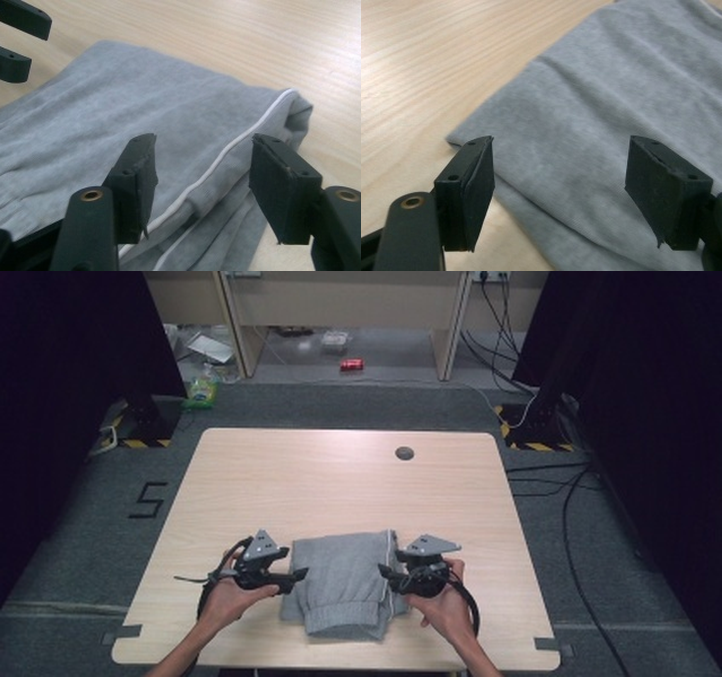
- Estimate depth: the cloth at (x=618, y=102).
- 17.4 cm
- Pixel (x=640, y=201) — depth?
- 8.6 cm
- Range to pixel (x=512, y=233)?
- 13.6 cm
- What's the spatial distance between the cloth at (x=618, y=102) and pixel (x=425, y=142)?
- 13.6 cm
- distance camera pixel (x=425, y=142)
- 16.5 cm
